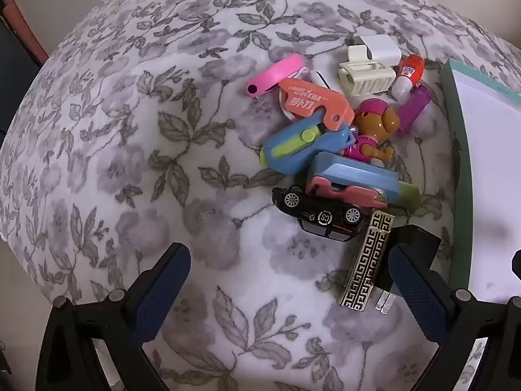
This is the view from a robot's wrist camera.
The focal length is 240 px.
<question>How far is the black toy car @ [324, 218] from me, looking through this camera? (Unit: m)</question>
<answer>0.161</answer>
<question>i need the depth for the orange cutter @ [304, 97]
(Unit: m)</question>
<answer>0.180</answer>
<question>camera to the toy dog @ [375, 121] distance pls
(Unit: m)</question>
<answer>0.181</answer>
